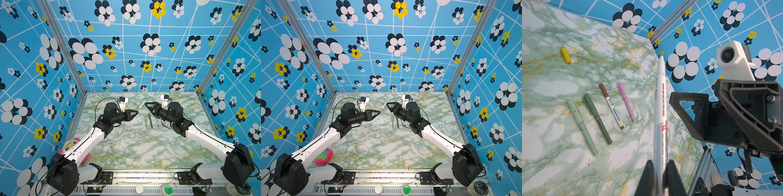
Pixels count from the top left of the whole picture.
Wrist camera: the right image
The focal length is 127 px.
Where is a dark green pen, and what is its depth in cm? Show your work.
Pixel: (597, 118)
Edges: (584, 94), (609, 144)
Size in the image = sqrt((609 - 584)^2 + (144 - 94)^2) = 56 px
Real size: about 13.7 cm
Distance from the camera = focal length * real size / size in the image = 127 * 13.7 / 56 = 31.1 cm
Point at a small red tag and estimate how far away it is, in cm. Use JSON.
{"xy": [664, 128], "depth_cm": 9.7}
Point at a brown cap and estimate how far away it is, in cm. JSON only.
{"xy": [604, 90], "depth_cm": 37.9}
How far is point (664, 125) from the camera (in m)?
0.098
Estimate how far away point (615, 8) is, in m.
0.528
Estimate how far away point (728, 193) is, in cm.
42.1
